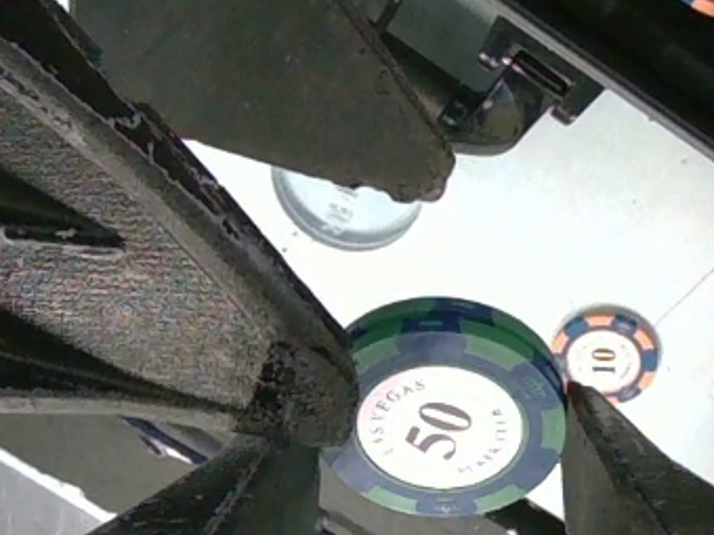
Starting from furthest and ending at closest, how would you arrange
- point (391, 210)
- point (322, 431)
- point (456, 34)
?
point (391, 210) > point (456, 34) > point (322, 431)

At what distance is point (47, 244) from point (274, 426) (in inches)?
1.39

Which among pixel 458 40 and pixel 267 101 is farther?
pixel 458 40

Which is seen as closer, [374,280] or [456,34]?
[456,34]

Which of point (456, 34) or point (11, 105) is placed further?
point (456, 34)

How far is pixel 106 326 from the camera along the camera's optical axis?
0.11 meters

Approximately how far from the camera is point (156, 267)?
0.342 ft

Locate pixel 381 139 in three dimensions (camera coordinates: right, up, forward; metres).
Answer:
(0.005, 0.024, 0.170)

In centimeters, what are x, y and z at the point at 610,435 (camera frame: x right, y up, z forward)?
(3.2, -2.1, 11.1)

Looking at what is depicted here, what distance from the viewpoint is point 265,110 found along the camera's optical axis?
17.2 cm

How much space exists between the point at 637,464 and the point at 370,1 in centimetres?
21.2

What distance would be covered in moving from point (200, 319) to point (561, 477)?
0.05m

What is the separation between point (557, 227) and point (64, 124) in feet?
0.81

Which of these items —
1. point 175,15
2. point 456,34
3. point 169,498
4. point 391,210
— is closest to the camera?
point 169,498

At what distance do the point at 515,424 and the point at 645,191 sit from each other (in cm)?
19.3

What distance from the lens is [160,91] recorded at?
6.90 inches

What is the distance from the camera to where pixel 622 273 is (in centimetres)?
32.1

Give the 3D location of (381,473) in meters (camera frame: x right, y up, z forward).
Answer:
(0.004, -0.033, 0.143)

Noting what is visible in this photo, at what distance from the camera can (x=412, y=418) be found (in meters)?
0.14

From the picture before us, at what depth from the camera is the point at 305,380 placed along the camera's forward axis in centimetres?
11.3

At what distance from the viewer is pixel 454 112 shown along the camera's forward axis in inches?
11.40

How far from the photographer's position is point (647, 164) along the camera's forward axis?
302 millimetres

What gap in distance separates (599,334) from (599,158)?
69 millimetres
